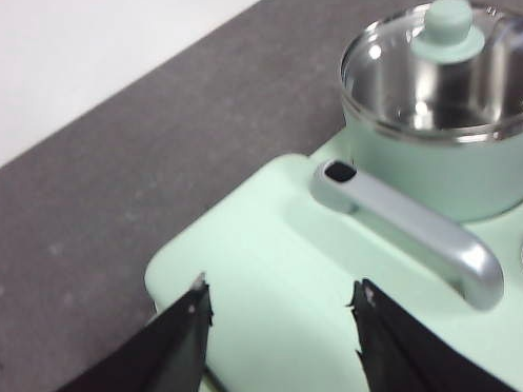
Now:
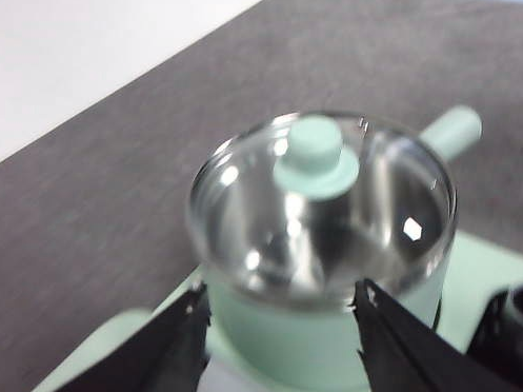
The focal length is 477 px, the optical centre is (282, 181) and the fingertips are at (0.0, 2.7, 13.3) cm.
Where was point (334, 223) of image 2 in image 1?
[453, 107]
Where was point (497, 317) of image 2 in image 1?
out of view
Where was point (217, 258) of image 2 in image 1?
[363, 105]
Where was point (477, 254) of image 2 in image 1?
out of view
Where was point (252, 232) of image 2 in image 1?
[386, 104]
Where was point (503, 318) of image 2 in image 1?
out of view
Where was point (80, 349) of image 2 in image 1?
[251, 180]
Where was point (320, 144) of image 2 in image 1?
[454, 17]
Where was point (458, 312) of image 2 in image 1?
out of view
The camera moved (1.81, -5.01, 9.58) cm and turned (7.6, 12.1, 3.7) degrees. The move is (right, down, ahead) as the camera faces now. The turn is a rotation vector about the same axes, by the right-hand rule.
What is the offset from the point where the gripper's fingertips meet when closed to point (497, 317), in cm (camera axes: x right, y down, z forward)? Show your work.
In image 1: out of view, so can't triangulate
Depth by eye ≈ 30.9 cm
Right of the camera ≈ 13.8 cm
Down from the camera ≈ 8.7 cm
Offset = (right, down, depth) − fingertips = (13.8, 8.7, 30.9) − (0.0, 2.7, 13.3) = (13.8, 6.0, 17.6) cm
If I closed now, would that point be between the fingertips? no
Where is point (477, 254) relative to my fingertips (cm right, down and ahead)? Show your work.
In image 1: out of view, so can't triangulate
Depth by eye ≈ 35.3 cm
Right of the camera ≈ 14.3 cm
Down from the camera ≈ 5.3 cm
Offset = (right, down, depth) − fingertips = (14.3, 5.3, 35.3) − (0.0, 2.7, 13.3) = (14.3, 2.6, 22.0) cm
If I closed now, would that point be between the fingertips? no
